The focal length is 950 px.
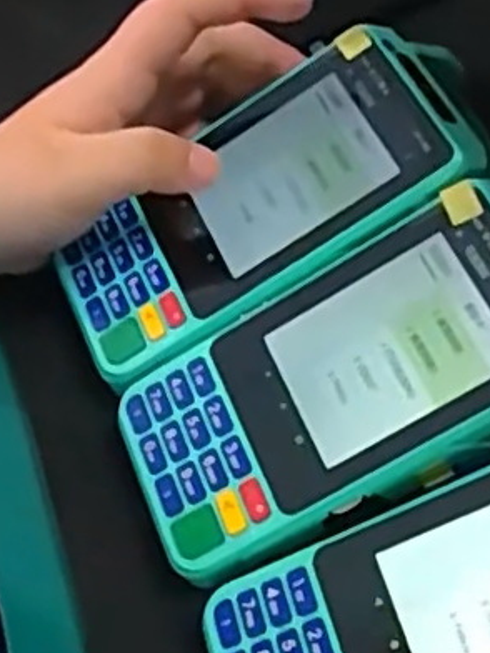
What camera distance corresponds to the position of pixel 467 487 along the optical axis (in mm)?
269

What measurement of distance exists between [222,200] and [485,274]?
0.327 feet

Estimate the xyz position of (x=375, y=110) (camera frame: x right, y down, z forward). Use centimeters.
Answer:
(4.4, -7.2, 32.9)

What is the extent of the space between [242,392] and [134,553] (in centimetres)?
6.8

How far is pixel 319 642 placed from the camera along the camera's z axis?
0.264 meters

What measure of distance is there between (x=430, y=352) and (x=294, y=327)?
4.7 centimetres

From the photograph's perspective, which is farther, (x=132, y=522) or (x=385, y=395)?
(x=132, y=522)

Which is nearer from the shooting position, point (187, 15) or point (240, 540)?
point (240, 540)

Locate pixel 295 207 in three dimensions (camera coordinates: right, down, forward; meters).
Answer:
(0.017, -0.040, 0.326)

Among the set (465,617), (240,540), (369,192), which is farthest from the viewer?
(369,192)

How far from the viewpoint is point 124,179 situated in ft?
1.039

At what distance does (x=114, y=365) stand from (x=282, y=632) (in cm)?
11.2

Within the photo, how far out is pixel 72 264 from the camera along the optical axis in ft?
1.165

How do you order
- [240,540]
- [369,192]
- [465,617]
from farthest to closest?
[369,192], [240,540], [465,617]

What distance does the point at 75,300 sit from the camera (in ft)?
1.145

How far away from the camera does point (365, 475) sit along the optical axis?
27.9 centimetres

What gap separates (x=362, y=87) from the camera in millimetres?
334

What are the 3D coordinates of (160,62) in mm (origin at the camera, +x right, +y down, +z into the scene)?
(-29, -89, 334)

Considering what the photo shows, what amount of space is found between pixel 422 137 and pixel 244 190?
64 millimetres

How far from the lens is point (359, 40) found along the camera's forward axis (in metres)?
0.341

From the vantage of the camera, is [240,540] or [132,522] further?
[132,522]

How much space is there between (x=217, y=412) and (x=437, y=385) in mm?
71

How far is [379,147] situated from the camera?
0.322 m
